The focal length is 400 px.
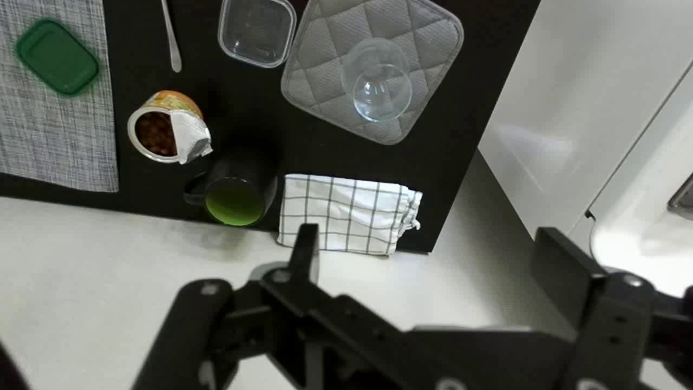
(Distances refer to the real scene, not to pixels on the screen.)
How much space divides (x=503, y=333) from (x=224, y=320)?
7.0 centimetres

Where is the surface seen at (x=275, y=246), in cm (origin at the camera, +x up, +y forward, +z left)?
(-8.9, 71.1, 13.1)

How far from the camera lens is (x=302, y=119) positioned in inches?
23.72

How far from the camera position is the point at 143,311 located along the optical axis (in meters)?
0.57

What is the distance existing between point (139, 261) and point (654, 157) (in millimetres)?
724

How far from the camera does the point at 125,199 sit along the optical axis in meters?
0.68

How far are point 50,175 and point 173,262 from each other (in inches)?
9.64

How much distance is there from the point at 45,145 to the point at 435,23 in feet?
2.00

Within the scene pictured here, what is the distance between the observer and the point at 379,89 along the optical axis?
566 mm

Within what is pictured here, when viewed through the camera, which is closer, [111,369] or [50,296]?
[111,369]

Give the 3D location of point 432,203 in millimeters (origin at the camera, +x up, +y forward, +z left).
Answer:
(-13, 698, -147)

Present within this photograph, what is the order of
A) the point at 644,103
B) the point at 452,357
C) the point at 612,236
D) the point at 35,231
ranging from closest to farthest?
the point at 452,357, the point at 644,103, the point at 612,236, the point at 35,231

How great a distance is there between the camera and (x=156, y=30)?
1.719 ft

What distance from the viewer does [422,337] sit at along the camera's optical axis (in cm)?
9.4

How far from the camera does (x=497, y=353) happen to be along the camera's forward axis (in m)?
0.09

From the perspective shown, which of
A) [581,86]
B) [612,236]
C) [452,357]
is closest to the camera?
[452,357]

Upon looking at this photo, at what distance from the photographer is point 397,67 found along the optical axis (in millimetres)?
550

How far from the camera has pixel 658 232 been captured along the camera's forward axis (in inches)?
20.81

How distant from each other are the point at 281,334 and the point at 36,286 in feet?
2.05

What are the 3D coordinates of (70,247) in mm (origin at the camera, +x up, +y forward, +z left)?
(-80, 623, 438)

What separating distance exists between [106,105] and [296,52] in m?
0.29

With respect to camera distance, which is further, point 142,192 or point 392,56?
point 142,192
